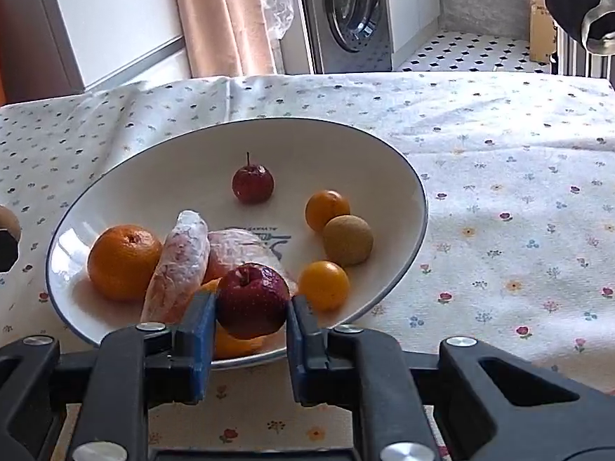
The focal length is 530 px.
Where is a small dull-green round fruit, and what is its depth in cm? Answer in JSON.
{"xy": [346, 236], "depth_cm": 26.9}
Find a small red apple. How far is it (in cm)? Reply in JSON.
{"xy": [253, 297], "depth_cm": 13.4}
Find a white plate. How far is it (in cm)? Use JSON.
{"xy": [307, 154], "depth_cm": 34.5}
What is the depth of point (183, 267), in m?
0.24
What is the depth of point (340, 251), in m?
0.27
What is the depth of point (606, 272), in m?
0.23
